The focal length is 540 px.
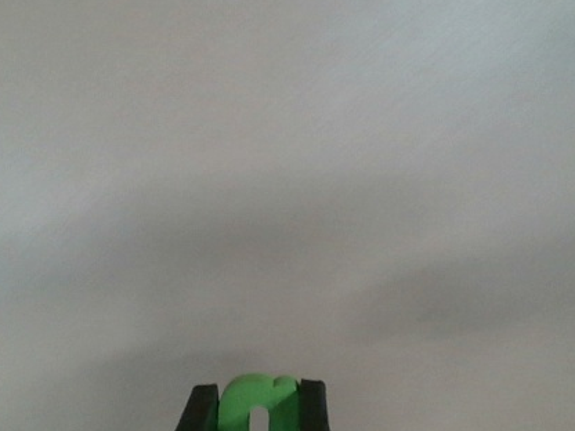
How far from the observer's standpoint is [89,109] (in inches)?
8.75

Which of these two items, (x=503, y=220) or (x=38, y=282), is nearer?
(x=503, y=220)

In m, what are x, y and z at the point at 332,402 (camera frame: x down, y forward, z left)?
(0.082, 0.232, -0.020)

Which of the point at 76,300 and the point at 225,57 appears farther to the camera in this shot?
the point at 76,300

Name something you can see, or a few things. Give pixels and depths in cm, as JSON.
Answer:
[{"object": "green letter", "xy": [235, 415], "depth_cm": 14.2}]

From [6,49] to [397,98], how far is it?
0.16m

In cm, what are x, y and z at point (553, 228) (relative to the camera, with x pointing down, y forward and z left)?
(0.5, 21.3, -10.7)

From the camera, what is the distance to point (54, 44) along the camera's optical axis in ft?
0.72

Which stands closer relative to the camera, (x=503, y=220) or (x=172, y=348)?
(x=503, y=220)

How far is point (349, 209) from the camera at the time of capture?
21.9cm

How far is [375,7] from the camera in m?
0.21

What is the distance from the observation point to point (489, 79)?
0.21m

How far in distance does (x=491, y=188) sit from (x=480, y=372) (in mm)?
78

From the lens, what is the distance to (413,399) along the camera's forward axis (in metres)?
0.23

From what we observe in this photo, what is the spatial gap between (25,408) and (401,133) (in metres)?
0.21

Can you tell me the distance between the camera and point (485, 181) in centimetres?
21.2

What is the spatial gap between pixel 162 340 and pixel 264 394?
0.345 ft

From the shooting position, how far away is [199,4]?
0.21 m
